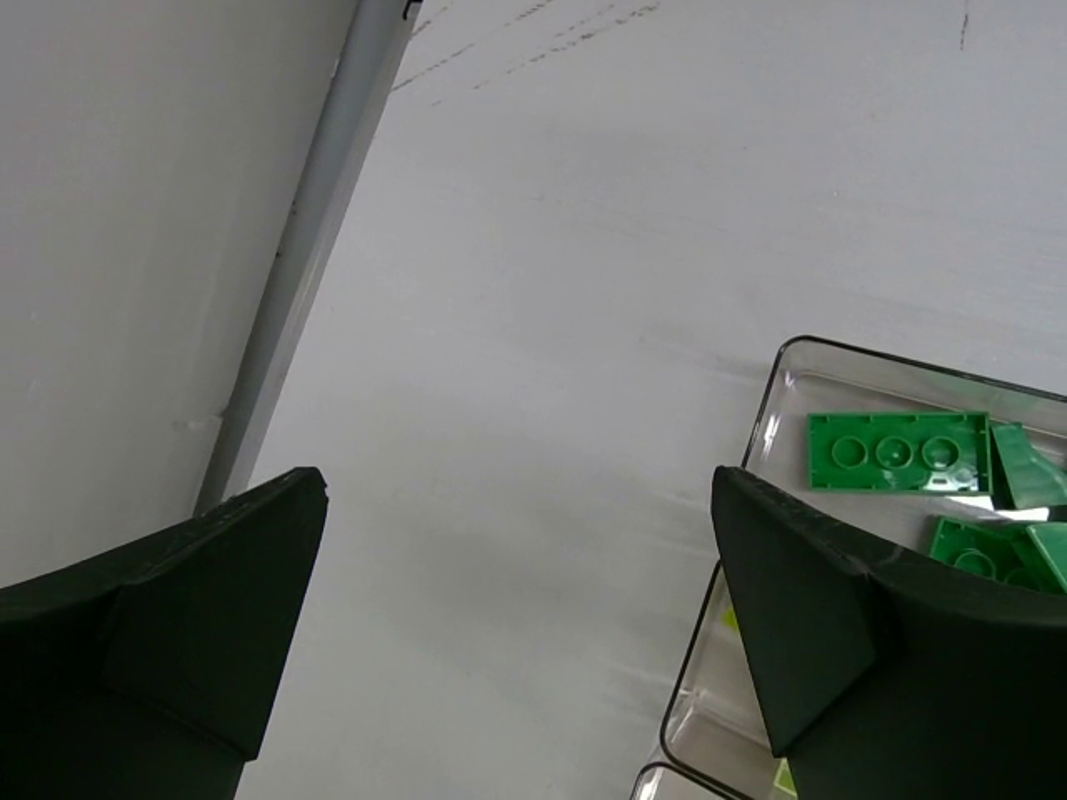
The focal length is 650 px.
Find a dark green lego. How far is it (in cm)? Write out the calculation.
Pixel: (931, 454)
Endpoints: (900, 414), (900, 492)
Span in the image = 492 − 414 = 78 px
Actual span ≈ 3.1 cm
Depth = focal length × actual span / span in the image = 650 × 3.1 / 78 = 25.8 cm
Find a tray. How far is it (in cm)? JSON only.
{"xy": [712, 737], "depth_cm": 27.2}
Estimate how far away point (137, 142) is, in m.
0.37
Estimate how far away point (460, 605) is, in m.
0.33
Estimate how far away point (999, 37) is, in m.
0.27
